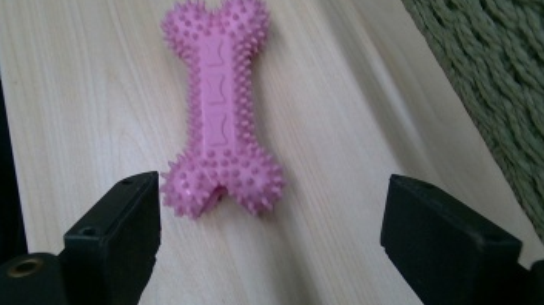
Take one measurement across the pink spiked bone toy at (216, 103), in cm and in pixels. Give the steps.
Actual size ≈ 9.5 cm
Endpoints: (210, 13), (223, 194)
Size in the image = √((223 − 210)² + (194 − 13)²) = 181 px
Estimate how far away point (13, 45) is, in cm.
22.0
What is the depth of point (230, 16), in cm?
17.2
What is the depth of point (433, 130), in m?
0.171
